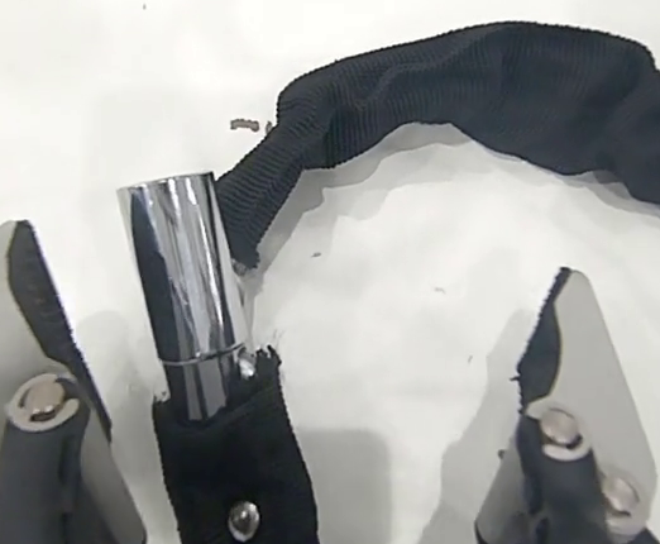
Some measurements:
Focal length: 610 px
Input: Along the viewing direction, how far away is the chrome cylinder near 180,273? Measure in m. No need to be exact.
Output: The depth is 0.11m.
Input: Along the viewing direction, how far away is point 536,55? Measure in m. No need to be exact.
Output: The depth is 0.14m.
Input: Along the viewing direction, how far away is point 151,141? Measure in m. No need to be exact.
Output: The depth is 0.17m.
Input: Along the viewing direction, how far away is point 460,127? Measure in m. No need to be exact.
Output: The depth is 0.16m.
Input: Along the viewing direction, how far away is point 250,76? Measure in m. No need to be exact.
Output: The depth is 0.17m.
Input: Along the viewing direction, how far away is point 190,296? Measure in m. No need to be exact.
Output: The depth is 0.11m.
